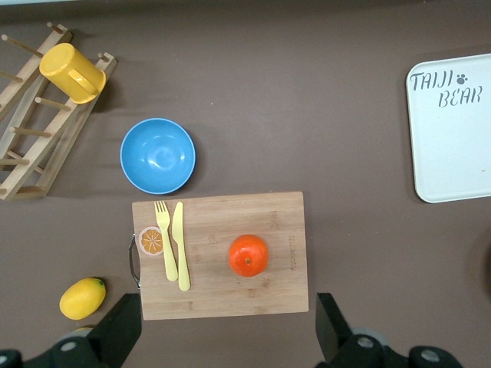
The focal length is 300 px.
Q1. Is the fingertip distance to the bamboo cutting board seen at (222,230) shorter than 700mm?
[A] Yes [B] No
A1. [A]

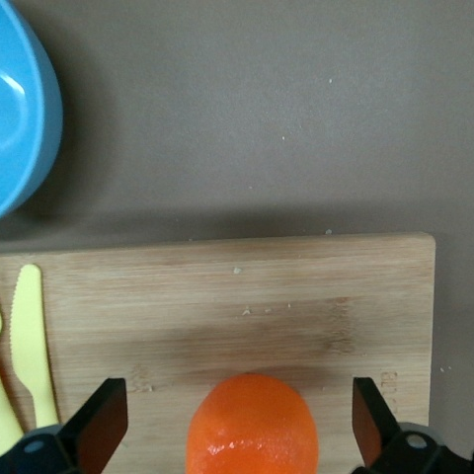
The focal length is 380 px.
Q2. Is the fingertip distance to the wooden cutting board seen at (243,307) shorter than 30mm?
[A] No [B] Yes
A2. [A]

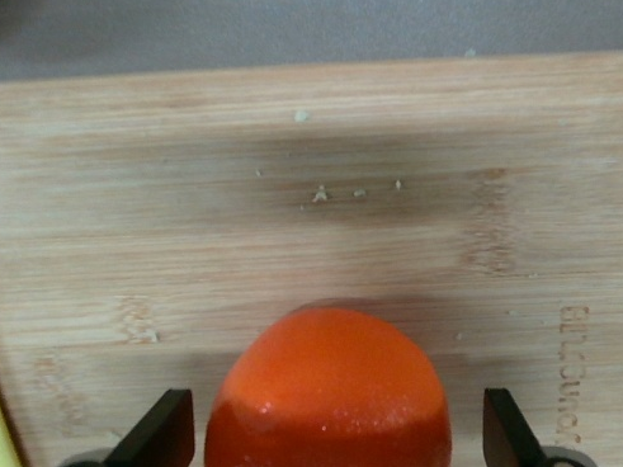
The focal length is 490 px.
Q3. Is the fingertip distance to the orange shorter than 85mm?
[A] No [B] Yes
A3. [B]

